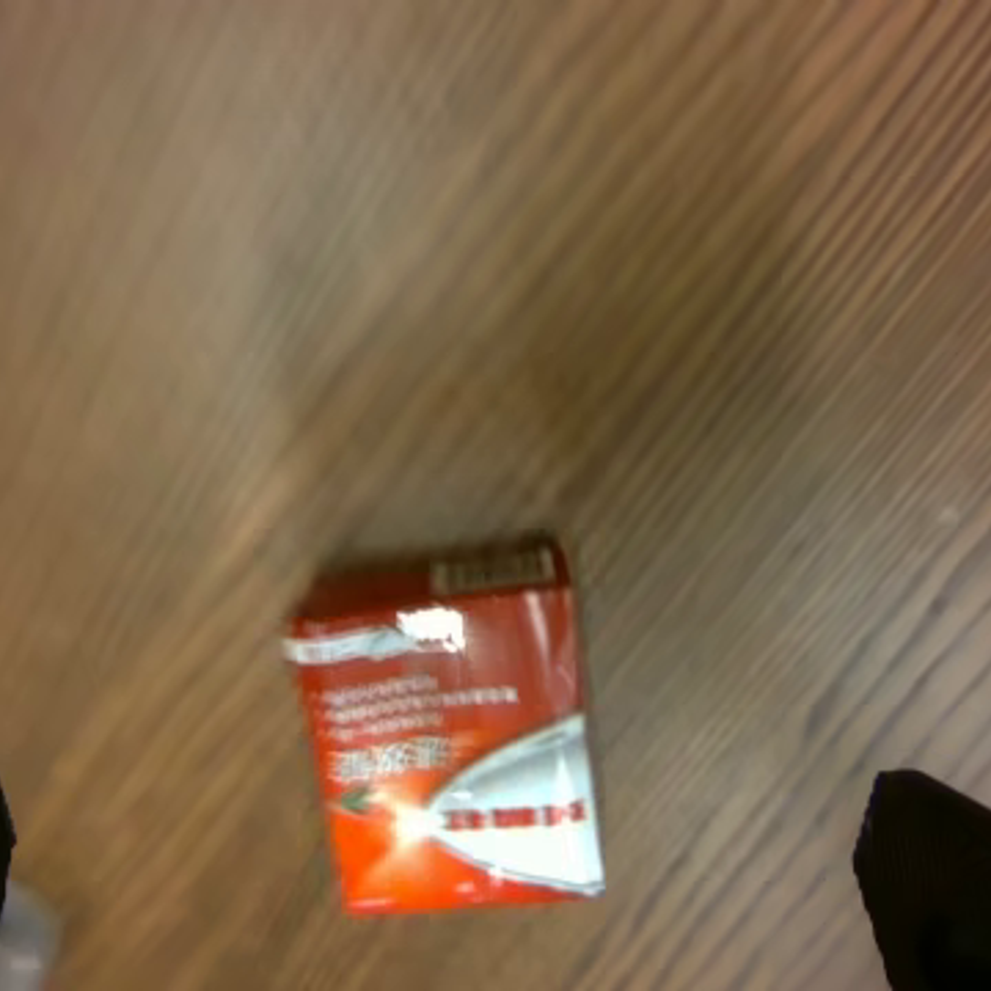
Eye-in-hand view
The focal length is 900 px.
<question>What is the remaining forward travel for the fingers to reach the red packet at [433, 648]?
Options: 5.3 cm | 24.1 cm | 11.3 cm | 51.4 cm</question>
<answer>11.3 cm</answer>
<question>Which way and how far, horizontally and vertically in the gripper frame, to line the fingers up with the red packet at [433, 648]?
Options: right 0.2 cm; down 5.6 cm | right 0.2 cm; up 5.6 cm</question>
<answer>right 0.2 cm; down 5.6 cm</answer>
